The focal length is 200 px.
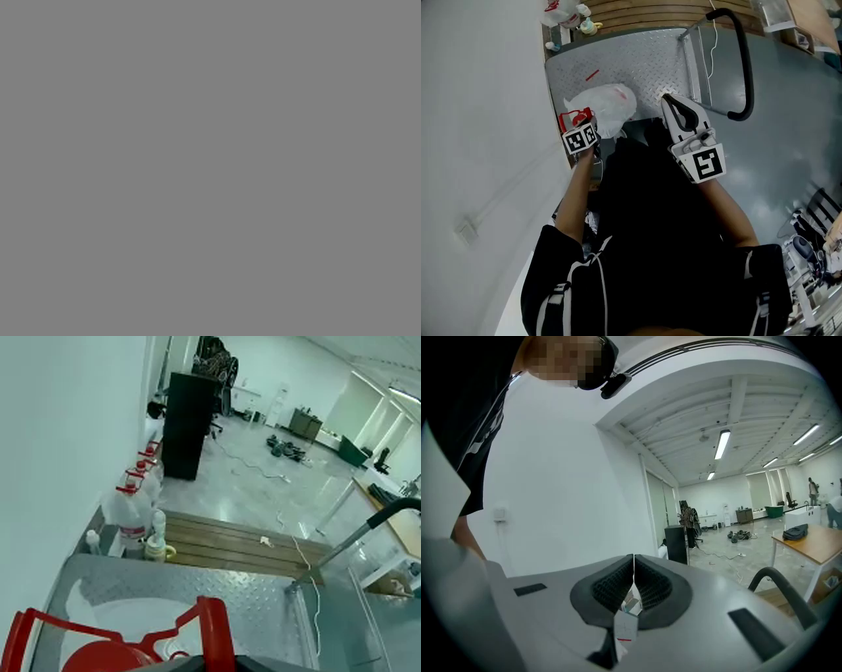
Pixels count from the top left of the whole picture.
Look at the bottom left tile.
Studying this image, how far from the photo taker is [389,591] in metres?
1.361

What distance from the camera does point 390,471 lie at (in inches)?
230.05

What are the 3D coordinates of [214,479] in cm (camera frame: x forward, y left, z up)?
(245.6, -4.6, 29.4)

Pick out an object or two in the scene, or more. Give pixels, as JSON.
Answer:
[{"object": "red handle", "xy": [217, 649]}]

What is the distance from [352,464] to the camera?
588.2 centimetres

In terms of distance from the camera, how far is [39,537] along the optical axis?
1.870 ft

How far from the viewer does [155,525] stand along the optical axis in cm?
120.2

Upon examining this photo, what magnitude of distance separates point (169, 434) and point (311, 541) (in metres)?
1.774

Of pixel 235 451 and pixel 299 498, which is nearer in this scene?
pixel 299 498

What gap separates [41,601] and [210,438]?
345.7cm

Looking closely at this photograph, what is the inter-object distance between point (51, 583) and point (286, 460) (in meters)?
4.017

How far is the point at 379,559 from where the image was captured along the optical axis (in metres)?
1.984

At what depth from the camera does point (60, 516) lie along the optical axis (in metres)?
0.706

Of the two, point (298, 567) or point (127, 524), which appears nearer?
point (127, 524)

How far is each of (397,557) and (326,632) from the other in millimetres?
930

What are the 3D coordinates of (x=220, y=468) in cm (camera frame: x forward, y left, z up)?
(274.7, -13.8, 48.8)

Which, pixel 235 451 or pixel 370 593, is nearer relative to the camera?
pixel 370 593

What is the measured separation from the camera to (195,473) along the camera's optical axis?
7.409 ft
